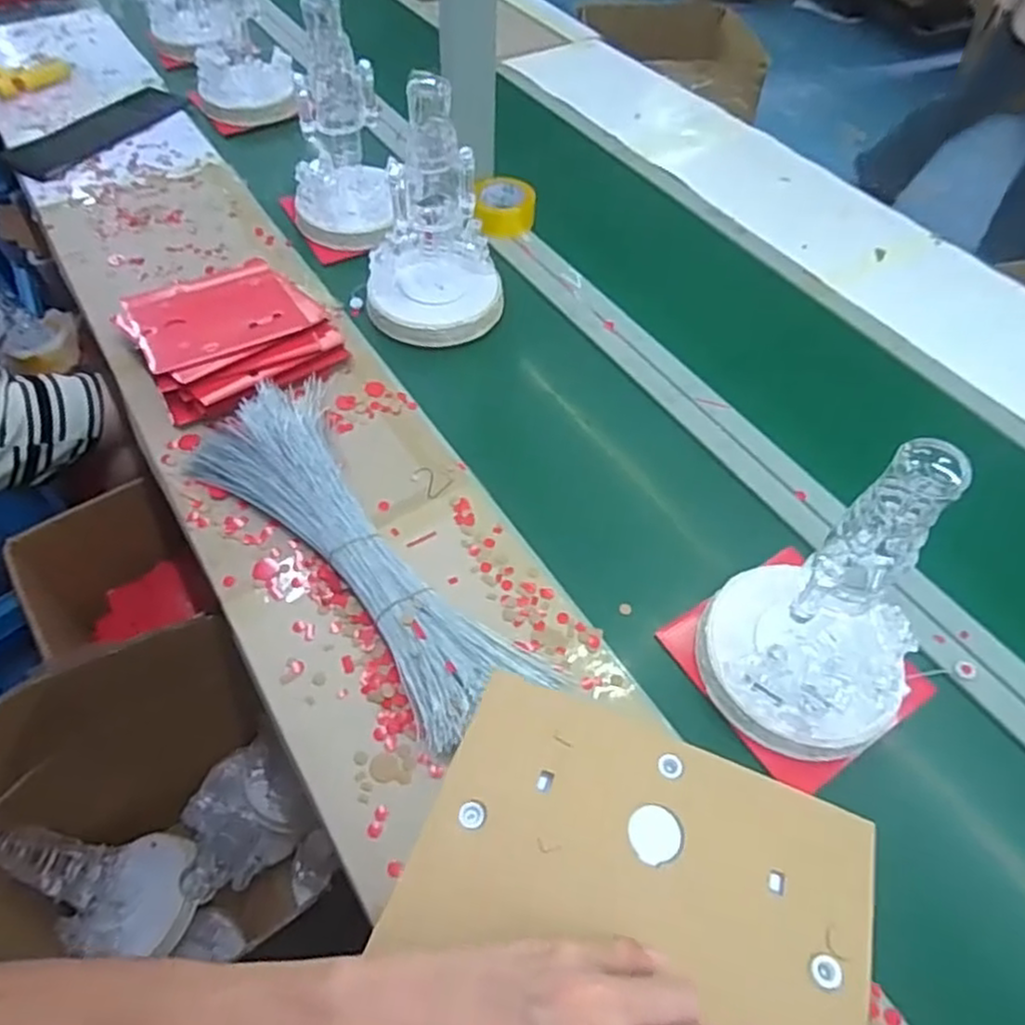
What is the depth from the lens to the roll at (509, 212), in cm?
121.8
